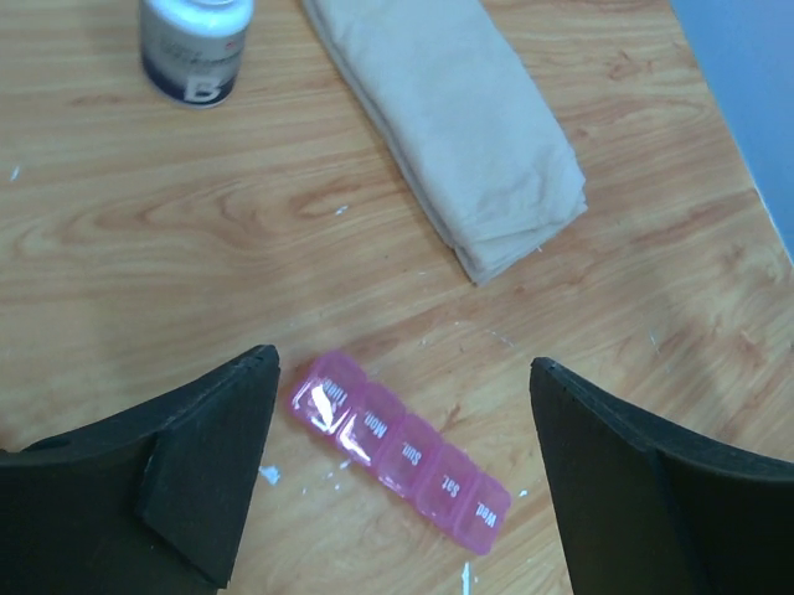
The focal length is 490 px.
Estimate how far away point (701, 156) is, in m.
0.526
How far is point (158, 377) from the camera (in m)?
0.237
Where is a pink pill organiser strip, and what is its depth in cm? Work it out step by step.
Pixel: (345, 408)
Edges: (381, 483), (427, 423)
Span in pixels = √((427 - 381)² + (483 - 423)²) = 76 px
Physical span ≈ 4.1 cm
Depth = focal length · physical span / span in pixels = 490 · 4.1 / 76 = 26.4 cm
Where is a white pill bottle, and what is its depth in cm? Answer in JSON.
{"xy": [191, 37], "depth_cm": 22.5}
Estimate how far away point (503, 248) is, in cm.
32.4
